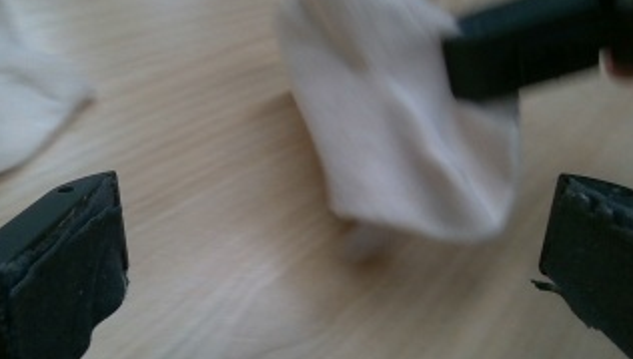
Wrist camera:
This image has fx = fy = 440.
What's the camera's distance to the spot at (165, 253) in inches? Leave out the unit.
5.4

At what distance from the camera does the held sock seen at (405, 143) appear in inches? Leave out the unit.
5.2

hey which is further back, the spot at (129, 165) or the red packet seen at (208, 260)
not in frame

